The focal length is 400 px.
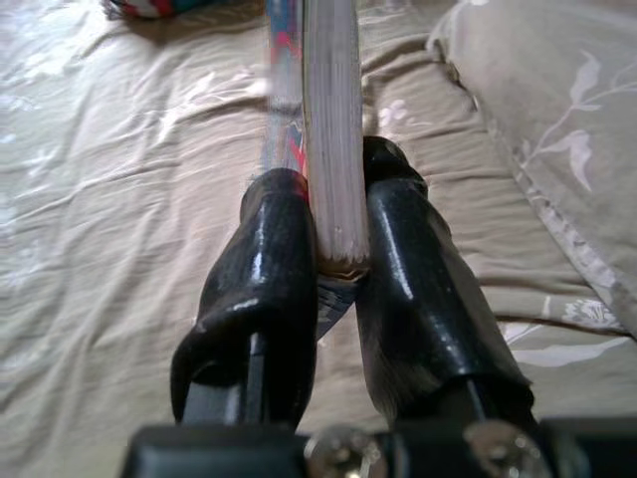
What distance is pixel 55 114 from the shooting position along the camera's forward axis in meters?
0.632

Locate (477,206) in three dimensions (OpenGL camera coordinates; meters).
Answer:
(0.183, 0.030, -0.449)

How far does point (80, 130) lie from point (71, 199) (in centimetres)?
13.6

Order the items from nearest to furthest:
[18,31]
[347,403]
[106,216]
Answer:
1. [347,403]
2. [106,216]
3. [18,31]

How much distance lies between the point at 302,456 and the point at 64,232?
550 mm

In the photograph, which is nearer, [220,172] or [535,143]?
[535,143]

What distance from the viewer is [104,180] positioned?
0.540 meters

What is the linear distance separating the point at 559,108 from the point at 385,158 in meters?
0.400

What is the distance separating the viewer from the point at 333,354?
0.376m

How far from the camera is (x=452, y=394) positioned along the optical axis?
69 millimetres

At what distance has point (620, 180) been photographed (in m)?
0.341

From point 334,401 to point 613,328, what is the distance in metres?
0.257

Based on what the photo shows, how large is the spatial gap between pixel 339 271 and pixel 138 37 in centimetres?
81.1

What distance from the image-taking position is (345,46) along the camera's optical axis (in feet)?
0.241

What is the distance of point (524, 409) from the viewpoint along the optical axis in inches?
2.76

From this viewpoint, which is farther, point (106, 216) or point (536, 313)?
point (106, 216)

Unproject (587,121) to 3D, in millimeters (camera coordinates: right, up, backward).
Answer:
(255, 104, -370)

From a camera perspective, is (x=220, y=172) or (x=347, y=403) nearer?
(x=347, y=403)

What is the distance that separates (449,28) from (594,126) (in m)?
0.243

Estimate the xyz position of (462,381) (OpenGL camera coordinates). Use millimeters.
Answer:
(25, -26, -68)

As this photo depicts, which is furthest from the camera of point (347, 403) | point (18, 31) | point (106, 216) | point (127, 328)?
point (18, 31)

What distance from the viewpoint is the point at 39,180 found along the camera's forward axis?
0.556m

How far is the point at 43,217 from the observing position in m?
0.518
